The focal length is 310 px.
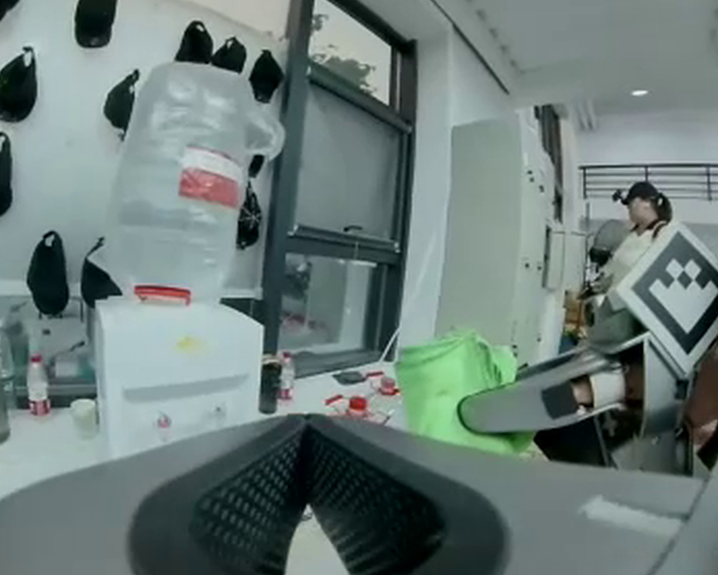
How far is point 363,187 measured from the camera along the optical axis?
1.646m

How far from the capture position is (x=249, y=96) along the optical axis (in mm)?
532

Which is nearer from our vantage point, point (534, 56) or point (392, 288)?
point (392, 288)

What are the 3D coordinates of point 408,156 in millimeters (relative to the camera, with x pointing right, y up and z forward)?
(327, 814, 1864)

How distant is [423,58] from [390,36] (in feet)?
0.898

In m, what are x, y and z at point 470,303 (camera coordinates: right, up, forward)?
(0.593, -0.086, 1.652)

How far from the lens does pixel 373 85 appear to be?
5.674ft

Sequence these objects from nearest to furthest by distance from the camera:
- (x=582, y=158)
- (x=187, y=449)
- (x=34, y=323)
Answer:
(x=187, y=449), (x=34, y=323), (x=582, y=158)

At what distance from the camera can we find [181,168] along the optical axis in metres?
0.456

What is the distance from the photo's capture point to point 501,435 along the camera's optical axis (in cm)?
19.7

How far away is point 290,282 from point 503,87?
263.4 cm

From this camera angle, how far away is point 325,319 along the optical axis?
1697 mm

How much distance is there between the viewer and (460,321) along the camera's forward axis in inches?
66.51

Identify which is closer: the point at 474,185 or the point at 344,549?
the point at 344,549

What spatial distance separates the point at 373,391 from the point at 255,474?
1.277 metres

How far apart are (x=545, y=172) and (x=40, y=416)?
8.632 feet

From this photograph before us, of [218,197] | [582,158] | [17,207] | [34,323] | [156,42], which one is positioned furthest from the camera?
[582,158]

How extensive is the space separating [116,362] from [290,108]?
1222mm

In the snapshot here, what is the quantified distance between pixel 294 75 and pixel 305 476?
1.509m

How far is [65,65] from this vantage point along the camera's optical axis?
23.70 inches

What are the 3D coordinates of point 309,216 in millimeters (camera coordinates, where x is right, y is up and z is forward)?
(-225, 330, 1399)

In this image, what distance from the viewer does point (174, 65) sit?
43.6 centimetres

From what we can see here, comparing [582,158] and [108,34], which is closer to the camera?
[108,34]
